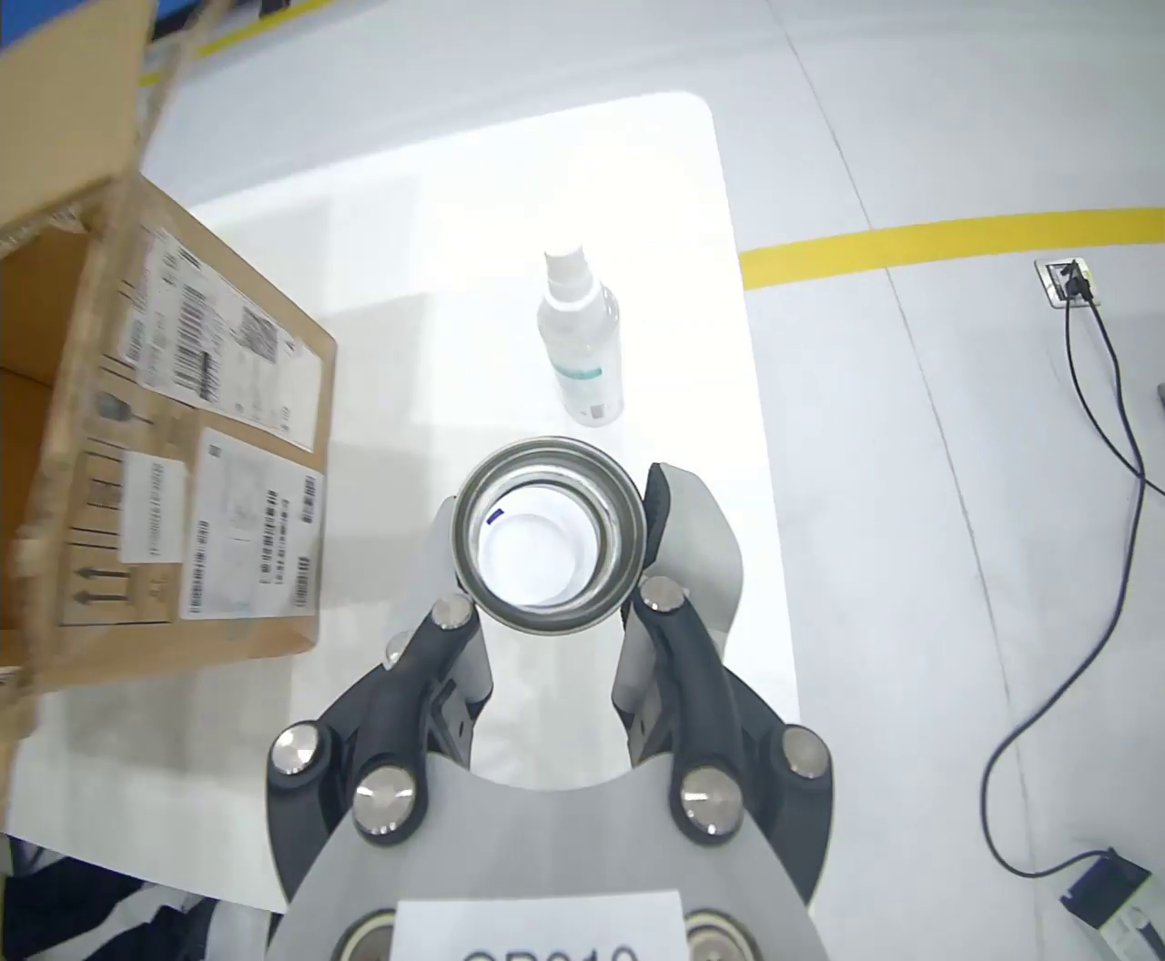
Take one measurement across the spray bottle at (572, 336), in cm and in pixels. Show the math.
Physical span ~ 3.7 cm
Edges: (540, 338), (620, 334)
Span in the image = sqrt((620 - 540)**2 + (338 - 334)**2) = 80 px
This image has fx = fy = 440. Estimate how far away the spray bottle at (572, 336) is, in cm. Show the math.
Distance = focal length * physical span / span in the image = 440 * 3.7 / 80 = 20.4 cm
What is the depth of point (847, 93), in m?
1.021
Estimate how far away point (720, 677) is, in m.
0.074
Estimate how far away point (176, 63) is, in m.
1.581
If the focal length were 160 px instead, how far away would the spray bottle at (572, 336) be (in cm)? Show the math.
Distance = focal length * physical span / span in the image = 160 * 3.7 / 80 = 7.4 cm
